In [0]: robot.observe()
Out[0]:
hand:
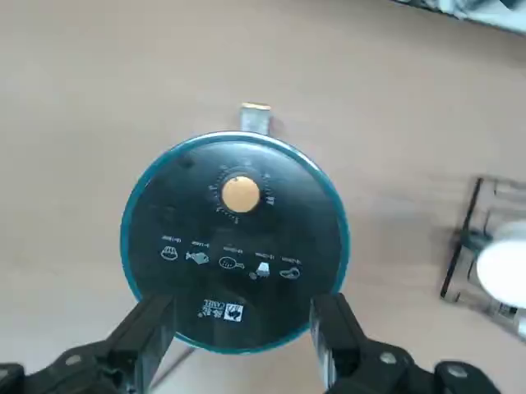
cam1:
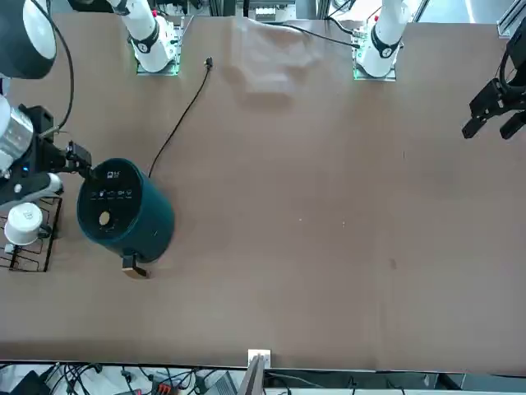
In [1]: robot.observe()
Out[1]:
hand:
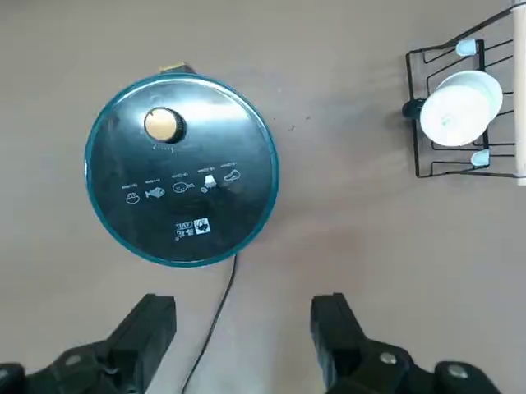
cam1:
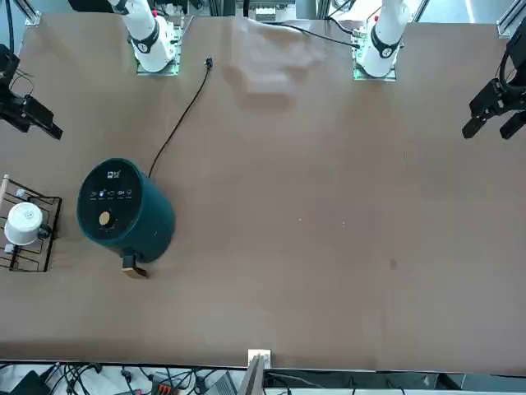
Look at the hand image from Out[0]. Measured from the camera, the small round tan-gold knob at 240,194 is 26 cm away.
